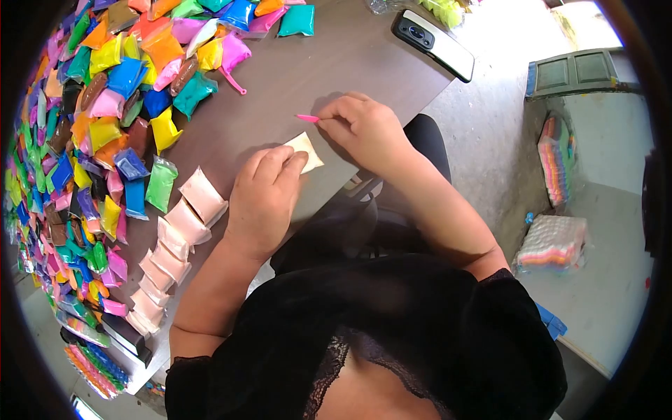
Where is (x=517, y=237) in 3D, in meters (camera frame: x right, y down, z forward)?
(1.451, 0.271, 1.213)

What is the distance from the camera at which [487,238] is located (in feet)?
0.800

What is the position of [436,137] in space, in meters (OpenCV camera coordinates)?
(0.253, -0.161, 0.466)

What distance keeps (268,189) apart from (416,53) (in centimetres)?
32.0

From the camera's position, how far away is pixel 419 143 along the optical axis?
46.7 centimetres

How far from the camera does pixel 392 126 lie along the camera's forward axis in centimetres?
23.0

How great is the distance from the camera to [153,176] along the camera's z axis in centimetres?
23.7

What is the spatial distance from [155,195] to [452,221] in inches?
16.60

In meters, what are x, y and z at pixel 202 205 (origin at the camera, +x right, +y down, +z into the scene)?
(-0.181, 0.004, 0.260)

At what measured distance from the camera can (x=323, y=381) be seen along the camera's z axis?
0.135 meters

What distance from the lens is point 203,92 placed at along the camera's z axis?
0.750 feet

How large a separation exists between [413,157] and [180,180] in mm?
319

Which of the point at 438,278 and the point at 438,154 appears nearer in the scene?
the point at 438,278

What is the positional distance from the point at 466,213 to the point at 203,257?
38.3 centimetres

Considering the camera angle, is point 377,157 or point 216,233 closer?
point 377,157

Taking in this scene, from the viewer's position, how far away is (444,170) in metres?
0.453

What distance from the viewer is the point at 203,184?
0.836ft

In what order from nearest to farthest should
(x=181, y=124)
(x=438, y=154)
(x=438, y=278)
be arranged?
(x=438, y=278)
(x=181, y=124)
(x=438, y=154)

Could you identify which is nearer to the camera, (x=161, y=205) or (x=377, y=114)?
(x=377, y=114)

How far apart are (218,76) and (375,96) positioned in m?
0.235

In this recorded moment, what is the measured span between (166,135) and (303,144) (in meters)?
0.199

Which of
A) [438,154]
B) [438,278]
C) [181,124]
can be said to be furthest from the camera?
[438,154]

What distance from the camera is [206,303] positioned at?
0.215m
